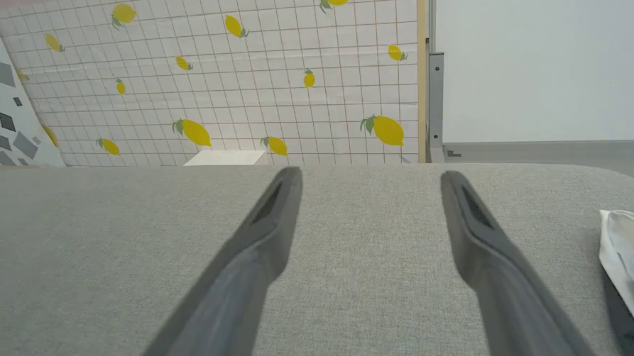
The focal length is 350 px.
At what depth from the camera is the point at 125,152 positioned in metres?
1.185

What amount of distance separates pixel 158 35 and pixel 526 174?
0.931m

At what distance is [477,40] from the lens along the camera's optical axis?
33.77 inches

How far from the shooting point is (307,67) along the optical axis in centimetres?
86.1

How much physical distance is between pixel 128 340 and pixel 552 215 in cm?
37.7

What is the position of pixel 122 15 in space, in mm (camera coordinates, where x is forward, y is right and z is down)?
(926, -508, -425)

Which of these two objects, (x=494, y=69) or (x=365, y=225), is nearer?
(x=365, y=225)

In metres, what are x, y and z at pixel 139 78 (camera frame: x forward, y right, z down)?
(1.016, -0.499, -0.283)

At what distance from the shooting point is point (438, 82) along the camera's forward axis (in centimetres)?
91.9

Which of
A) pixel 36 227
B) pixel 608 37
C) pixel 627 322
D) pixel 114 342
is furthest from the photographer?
pixel 608 37

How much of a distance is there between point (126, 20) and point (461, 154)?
1.009m

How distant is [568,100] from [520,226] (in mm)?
796

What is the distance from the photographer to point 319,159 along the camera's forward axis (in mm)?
992

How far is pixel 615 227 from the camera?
25.9cm

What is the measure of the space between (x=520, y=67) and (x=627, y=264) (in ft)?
2.596

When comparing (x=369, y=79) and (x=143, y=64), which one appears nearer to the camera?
(x=369, y=79)

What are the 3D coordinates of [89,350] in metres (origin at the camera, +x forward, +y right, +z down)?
(0.265, -0.156, 0.119)

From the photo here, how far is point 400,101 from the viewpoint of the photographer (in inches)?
33.06

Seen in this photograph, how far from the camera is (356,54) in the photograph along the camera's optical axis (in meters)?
0.811

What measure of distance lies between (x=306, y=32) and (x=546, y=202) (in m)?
0.663

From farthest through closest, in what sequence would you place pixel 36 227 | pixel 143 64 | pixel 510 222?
pixel 143 64 → pixel 36 227 → pixel 510 222

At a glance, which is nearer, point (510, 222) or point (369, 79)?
point (510, 222)

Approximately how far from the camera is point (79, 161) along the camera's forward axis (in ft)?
4.143
